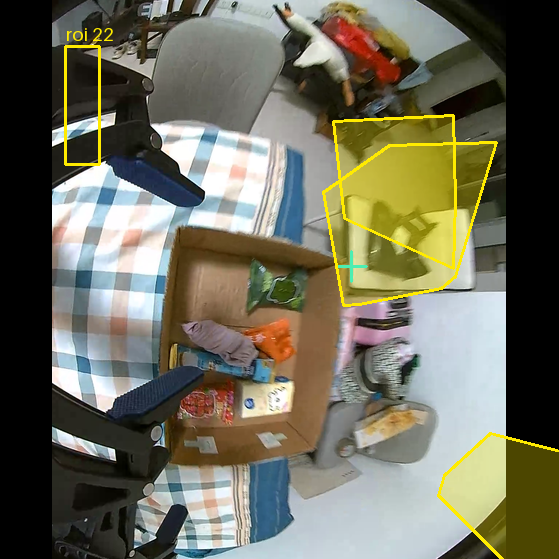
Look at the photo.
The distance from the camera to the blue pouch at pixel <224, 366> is 0.328 metres.
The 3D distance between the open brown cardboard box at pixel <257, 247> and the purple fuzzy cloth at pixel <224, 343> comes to 0.151 metres.
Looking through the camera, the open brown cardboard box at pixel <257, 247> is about 0.327 metres away.
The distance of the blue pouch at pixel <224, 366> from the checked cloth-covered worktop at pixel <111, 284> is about 0.229 metres.
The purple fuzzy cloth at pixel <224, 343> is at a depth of 0.319 metres.
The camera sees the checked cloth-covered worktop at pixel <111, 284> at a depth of 0.286 metres.
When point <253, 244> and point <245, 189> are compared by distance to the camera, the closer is point <253, 244>.
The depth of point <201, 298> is 0.351 metres.
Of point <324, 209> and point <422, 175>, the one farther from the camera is point <422, 175>.
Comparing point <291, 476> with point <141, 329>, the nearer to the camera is point <141, 329>.
